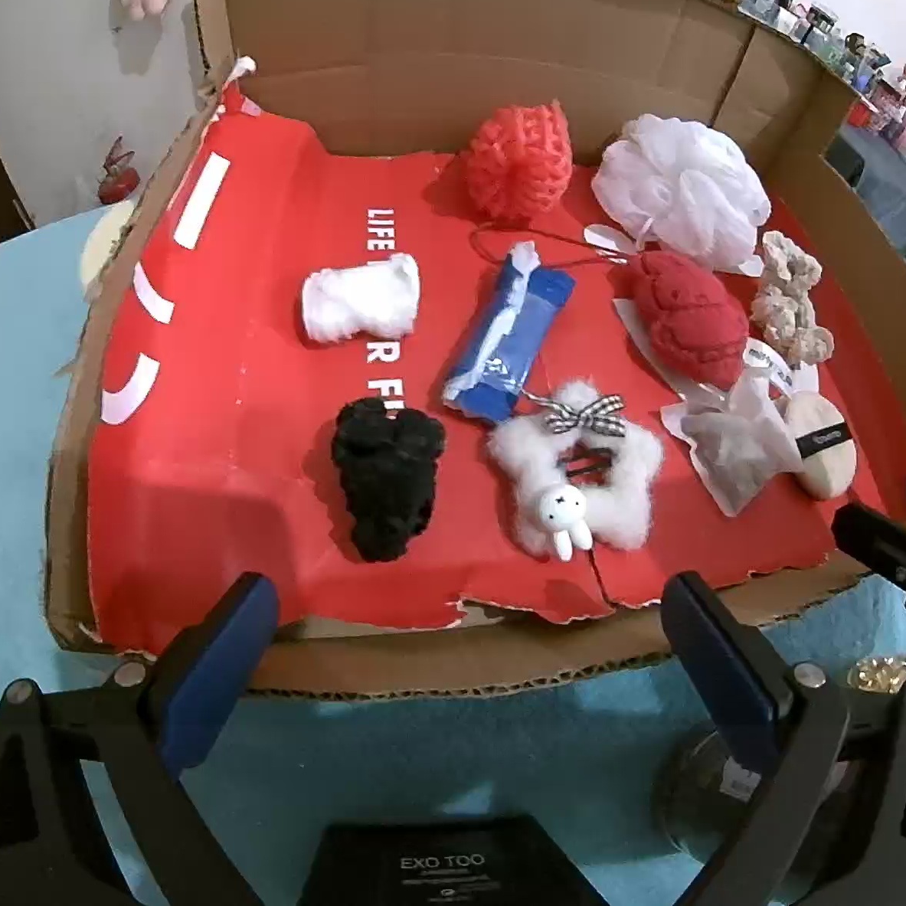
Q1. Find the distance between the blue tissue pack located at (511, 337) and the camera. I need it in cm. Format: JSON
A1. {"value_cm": 16.5}

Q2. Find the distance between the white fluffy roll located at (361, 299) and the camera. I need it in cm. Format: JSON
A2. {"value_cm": 16.2}

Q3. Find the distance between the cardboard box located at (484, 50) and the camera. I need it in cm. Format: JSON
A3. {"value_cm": 17.8}

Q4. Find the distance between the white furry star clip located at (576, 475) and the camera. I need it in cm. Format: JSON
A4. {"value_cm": 15.0}

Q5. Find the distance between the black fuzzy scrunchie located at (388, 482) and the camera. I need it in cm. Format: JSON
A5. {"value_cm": 12.0}

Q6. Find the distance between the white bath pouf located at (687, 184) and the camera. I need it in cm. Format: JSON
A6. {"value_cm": 18.6}

